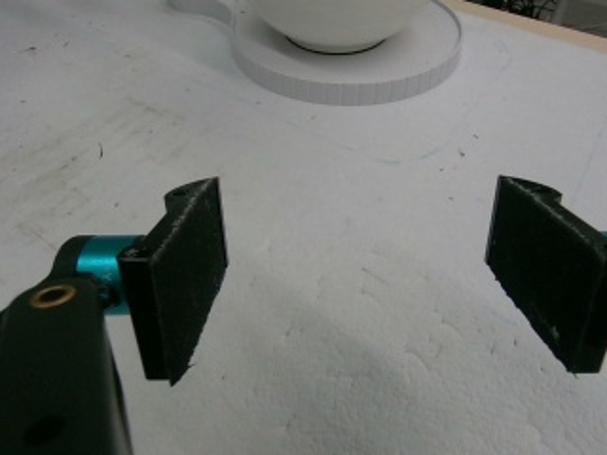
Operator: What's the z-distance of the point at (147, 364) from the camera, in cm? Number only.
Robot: 8.1
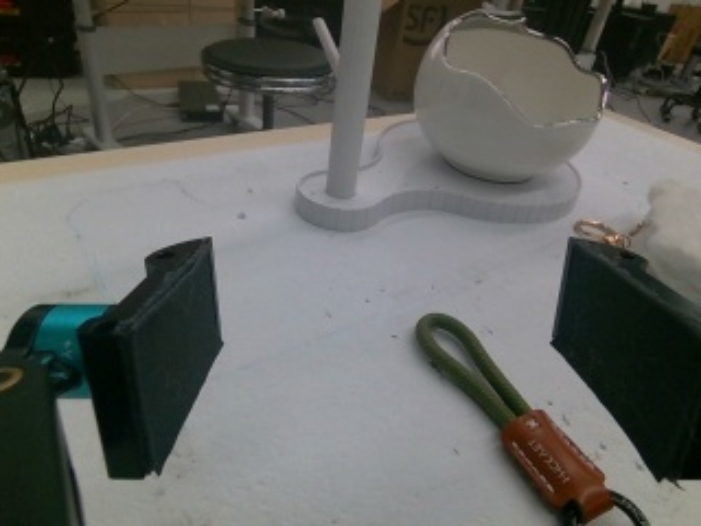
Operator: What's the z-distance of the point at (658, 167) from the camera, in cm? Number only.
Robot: 47.5
